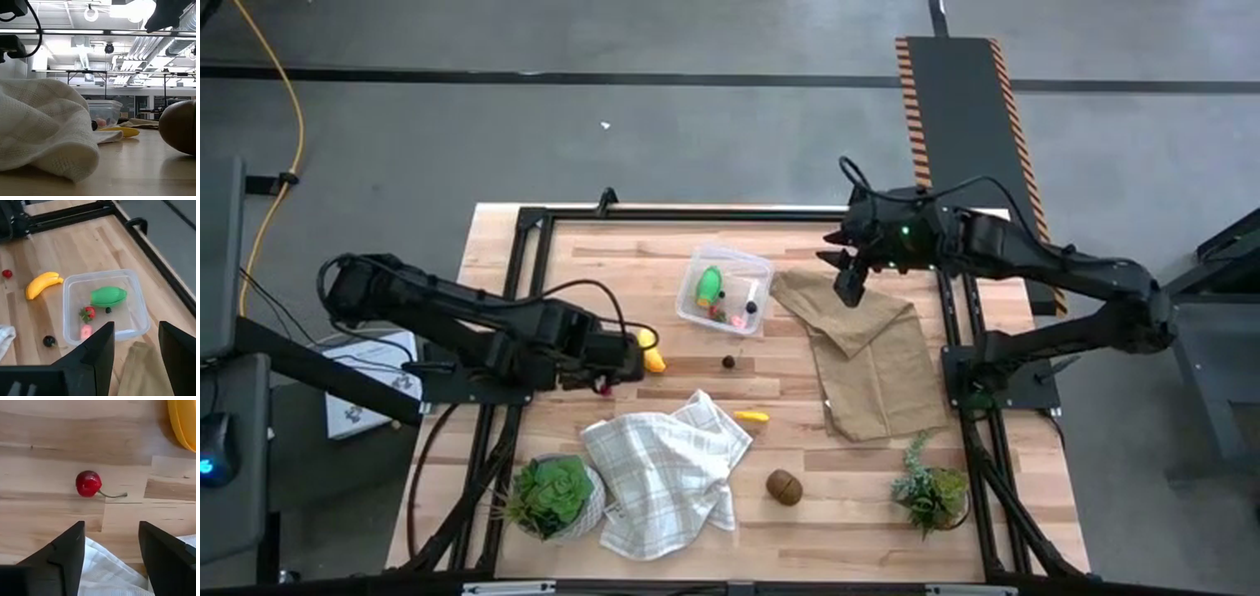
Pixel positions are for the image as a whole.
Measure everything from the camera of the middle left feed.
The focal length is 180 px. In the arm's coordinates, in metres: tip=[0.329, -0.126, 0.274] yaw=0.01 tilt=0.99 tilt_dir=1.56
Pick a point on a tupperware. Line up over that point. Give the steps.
Tupperware: pixel (134, 317)
Spot straight below the gripper: (124, 394)
Offset right in the picture ~ 0.027 m
Offset up in the picture ~ 0.165 m
Picture right, in the arm's axes = (cos(yaw), sin(yaw)) = (cos(0.01), sin(0.01)) = (1.000, 0.010)
Picture up, in the arm's axes = (-sin(yaw), cos(yaw)) = (-0.010, 1.000)
Move = offset right * picture right + offset up * picture up = 0.027 * (1.000, 0.010) + 0.165 * (-0.010, 1.000) = (0.025, 0.165) m
New position = tip + move = (0.329, -0.126) + (0.025, 0.165) = (0.354, 0.039) m
Length of the move = sqrt(0.025**2 + 0.165**2) = 0.167 m
Lined up before moving (within 0.02 m)? 0.167 >= 0.02, so no
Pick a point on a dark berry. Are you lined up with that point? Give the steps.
Dark berry: pixel (49, 341)
Spot straight below the gripper: (124, 394)
Offset right in the picture ~ -0.160 m
Offset up in the picture ~ 0.098 m
Picture right, in the arm's axes = (cos(yaw), sin(yaw)) = (cos(0.01), sin(0.01)) = (1.000, 0.010)
Picture up, in the arm's axes = (-sin(yaw), cos(yaw)) = (-0.010, 1.000)
Move = offset right * picture right + offset up * picture up = -0.160 * (1.000, 0.010) + 0.098 * (-0.010, 1.000) = (-0.161, 0.096) m
New position = tip + move = (0.329, -0.126) + (-0.161, 0.096) = (0.168, -0.030) m
Length of the move = sqrt((-0.161)**2 + 0.096**2) = 0.187 m
Lined up (within 0.02 m)? 0.187 >= 0.02, so no
